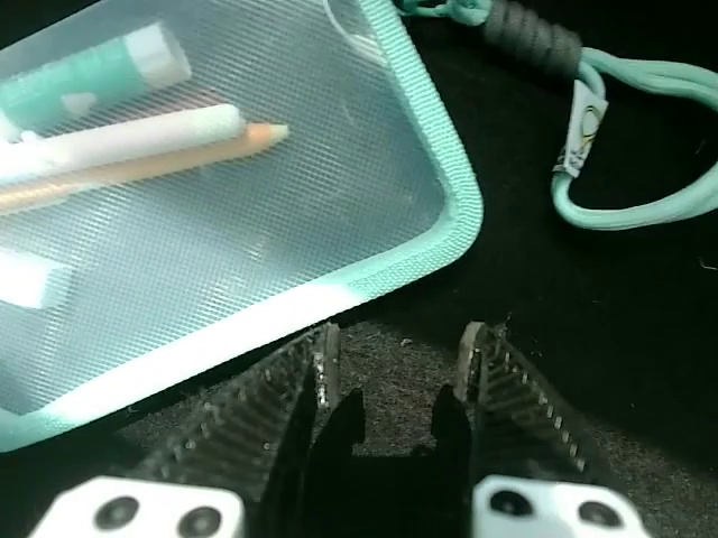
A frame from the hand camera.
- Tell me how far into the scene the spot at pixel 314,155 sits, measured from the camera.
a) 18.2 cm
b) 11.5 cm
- a
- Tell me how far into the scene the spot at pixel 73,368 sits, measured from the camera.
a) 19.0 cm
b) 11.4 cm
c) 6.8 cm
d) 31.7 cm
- a
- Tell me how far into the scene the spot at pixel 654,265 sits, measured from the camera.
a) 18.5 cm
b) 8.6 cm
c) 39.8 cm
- a
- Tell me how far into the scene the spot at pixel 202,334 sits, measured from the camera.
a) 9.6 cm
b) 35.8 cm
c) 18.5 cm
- c
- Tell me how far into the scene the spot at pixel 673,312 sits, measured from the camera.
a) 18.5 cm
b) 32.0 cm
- a
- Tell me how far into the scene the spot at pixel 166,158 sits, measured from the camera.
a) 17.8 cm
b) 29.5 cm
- a
